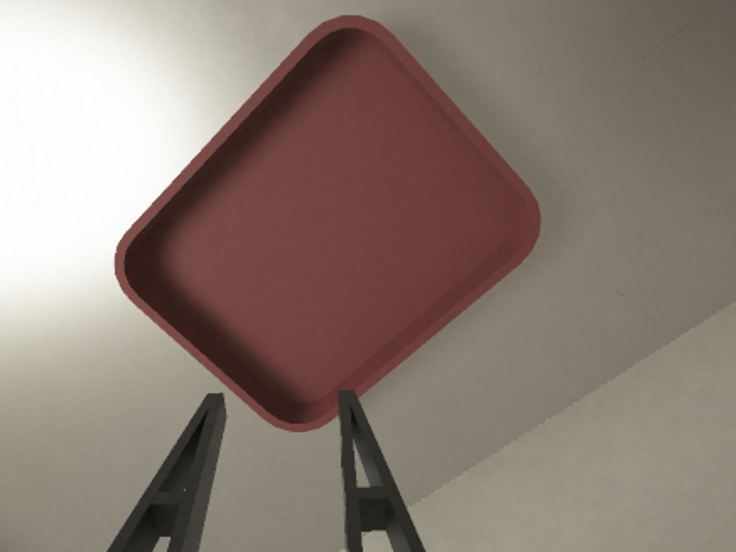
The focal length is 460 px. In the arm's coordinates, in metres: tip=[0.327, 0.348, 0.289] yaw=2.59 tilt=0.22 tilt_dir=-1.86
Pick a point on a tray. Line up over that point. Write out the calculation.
Tray: at (328, 228)
Where the gripper would land: (325, 218)
Error right in the image ≈ 0.002 m
Error up in the image ≈ -0.007 m
Image right, in the arm's axes = (cos(yaw), sin(yaw)) = (cos(2.59), sin(2.59)) = (-0.852, 0.524)
Image up, in the arm's axes = (-sin(yaw), cos(yaw)) = (-0.524, -0.852)
Move = error right * image right + error up * image up = 0.002 * (-0.852, 0.524) + (-0.007) * (-0.524, -0.852) = (0.002, 0.007) m
Goal = tip + move = (0.327, 0.348) + (0.002, 0.007) = (0.329, 0.355) m
Length of the move = sqrt(0.002^2 + 0.007^2) = 0.007 m
Lined up before the move (within 0.02 m)? 0.007 < 0.02, so yes
